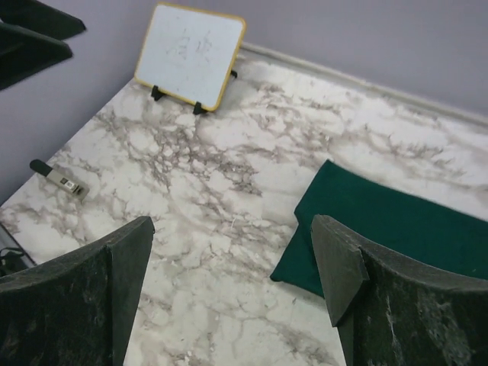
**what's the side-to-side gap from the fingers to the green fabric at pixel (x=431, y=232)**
Right 27.9 centimetres

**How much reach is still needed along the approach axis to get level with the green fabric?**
13.6 centimetres

